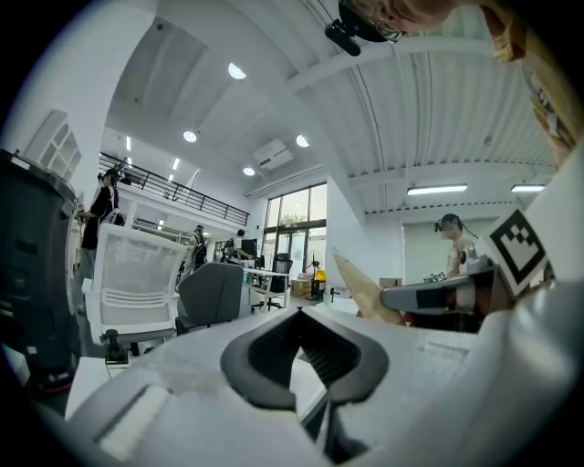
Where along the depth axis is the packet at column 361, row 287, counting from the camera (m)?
The depth is 0.167 m.

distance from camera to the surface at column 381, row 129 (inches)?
Estimated at 51.4 in.

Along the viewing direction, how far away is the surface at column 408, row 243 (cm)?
Estimated at 319.9 cm.

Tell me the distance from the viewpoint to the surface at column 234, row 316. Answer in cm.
Approximately 83.8 cm.

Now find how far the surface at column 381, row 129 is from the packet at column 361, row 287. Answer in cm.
Around 209.4 cm, point to point.

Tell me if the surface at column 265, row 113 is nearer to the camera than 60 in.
Nope

